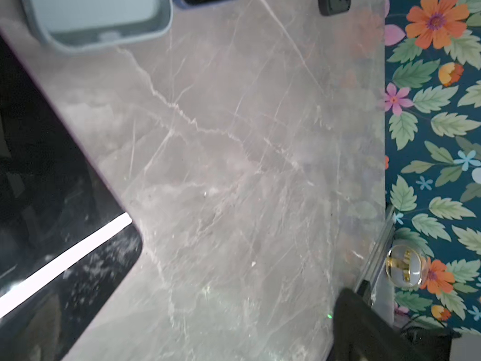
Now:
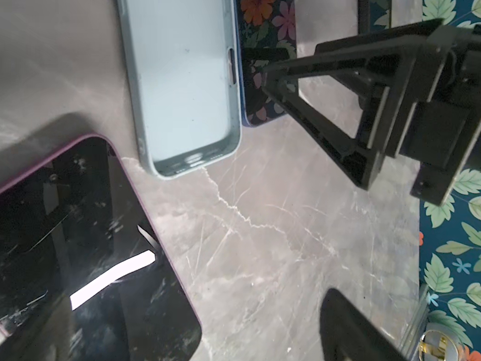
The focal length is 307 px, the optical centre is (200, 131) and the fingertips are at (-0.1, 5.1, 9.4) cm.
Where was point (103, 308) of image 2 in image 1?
out of view
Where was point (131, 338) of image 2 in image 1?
[40, 244]
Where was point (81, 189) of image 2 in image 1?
out of view
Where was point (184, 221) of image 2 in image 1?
[108, 115]
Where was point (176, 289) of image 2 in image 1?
[100, 190]
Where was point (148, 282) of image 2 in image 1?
[58, 180]
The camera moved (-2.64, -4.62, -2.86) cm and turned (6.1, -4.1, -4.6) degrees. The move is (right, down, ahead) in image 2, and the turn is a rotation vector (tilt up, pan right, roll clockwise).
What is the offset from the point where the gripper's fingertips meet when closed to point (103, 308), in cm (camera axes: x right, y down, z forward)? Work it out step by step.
Same point in image 1: out of view, so can't triangulate
Estimated depth ≈ 14.6 cm
Right of the camera ≈ -4.6 cm
Down from the camera ≈ 7.9 cm
From the fingertips = (right, down, depth) − fingertips = (-4.6, 7.9, 14.6) − (-0.1, 5.1, 9.4) = (-4.5, 2.8, 5.2) cm
If I closed now, would that point be between the fingertips? no
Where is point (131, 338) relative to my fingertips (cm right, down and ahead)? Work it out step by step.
Same point in image 1: (40, 244)
Lens distortion: small
Without the rotation = (40, 244) rotated by (-6.1, 4.1, 4.6) degrees = (51, 265)
Shift in x = 51 − 131 = -80 px
Pixels from centre = 51 − 200 = -149 px
Depth = (focal length × move right − pixels from centre × move ahead) / shift = (307 × (-2.64) − (-149) × (-2.86)) / (-80) = (-810.48 − 426.14) / (-80) = -1236.62 / (-80) = 15.5 cm
Right of the camera ≈ -3.5 cm
Down from the camera ≈ 9.8 cm
From the fingertips = (right, down, depth) − fingertips = (-3.5, 9.8, 15.5) − (-0.1, 5.1, 9.4) = (-3.4, 4.7, 6.1) cm
If I closed now, would that point be between the fingertips? no
